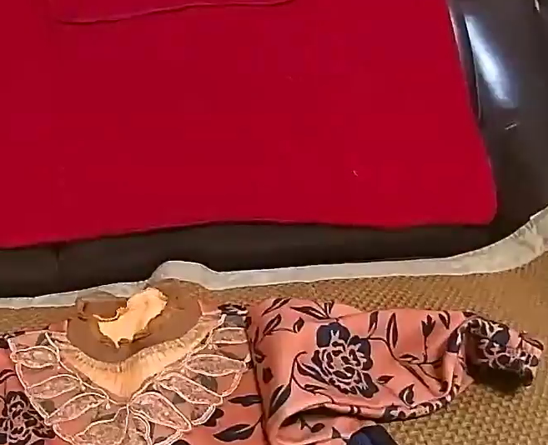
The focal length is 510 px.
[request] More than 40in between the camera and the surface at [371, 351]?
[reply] no
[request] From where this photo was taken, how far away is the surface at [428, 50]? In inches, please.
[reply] 31.0in
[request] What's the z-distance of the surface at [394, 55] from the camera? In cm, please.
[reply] 77.1cm
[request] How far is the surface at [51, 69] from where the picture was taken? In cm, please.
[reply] 65.9cm
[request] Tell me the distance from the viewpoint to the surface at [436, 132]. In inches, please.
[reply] 30.3in
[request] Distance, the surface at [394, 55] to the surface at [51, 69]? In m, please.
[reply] 0.515m
